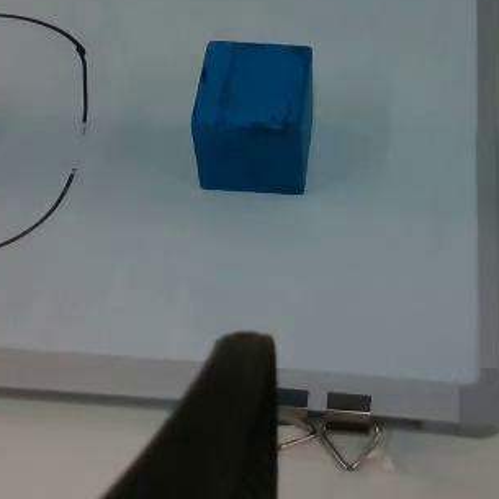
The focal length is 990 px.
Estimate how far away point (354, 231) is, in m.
0.441
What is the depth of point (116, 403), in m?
0.401
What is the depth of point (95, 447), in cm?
39.0
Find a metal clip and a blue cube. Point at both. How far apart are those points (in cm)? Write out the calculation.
Metal clip: pixel (346, 440), depth: about 38.7 cm
Blue cube: pixel (252, 118), depth: about 41.8 cm
Gap in the image plane: about 13.1 cm
Depth gap = 41.8 - 38.7 = 3.1 cm
Distance = sqrt(gap in the image plane^2 + depth gap^2) = sqrt(13.1^2 + 3.1^2) = 13.5 cm
